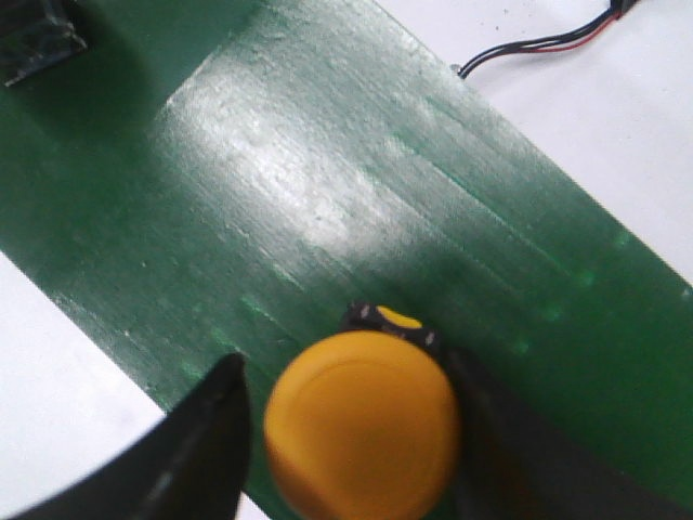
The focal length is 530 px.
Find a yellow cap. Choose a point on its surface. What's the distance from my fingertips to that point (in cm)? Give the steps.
Where the fingertips would meet: pixel (356, 393), depth: about 11.7 cm
Yellow cap: pixel (362, 416), depth: about 9.8 cm
Forward = object depth - fingertip depth = 9.8 - 11.7 = -1.9 cm
Right of the fingertips: about 0.1 cm
Down from the fingertips: about -0.1 cm
Total distance = sqrt(forward^2 + right^2 + down^2) = sqrt((-1.9)^2 + 0.1^2 + (-0.1)^2) = 1.9 cm
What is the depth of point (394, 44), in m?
0.176
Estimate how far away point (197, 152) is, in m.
0.179
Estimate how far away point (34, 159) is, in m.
0.184
